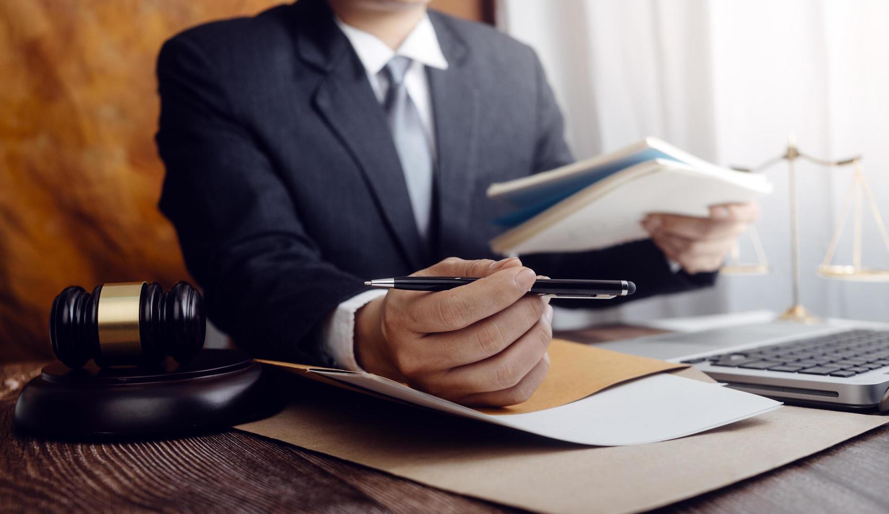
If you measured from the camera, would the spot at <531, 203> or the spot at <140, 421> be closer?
the spot at <140, 421>
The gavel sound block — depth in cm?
51.6 centimeters
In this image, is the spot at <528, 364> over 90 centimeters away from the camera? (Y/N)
N
